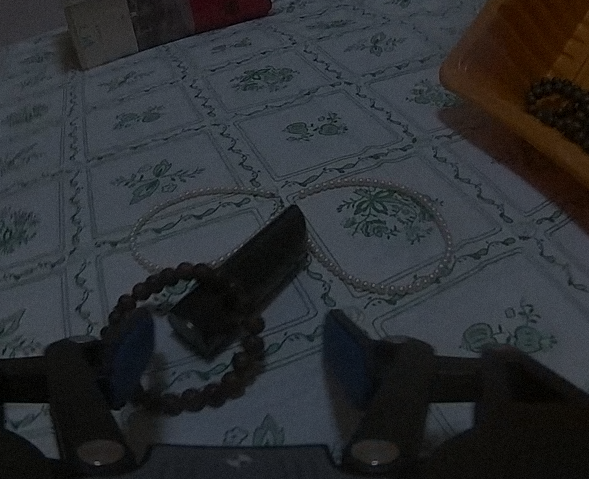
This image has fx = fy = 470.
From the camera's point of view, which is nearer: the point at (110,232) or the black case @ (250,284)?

black case @ (250,284)

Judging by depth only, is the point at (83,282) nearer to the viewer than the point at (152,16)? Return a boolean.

True

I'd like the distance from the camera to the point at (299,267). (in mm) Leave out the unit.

201

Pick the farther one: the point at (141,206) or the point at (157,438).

point at (141,206)

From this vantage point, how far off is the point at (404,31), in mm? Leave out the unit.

380

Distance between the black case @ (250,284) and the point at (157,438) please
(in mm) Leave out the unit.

66

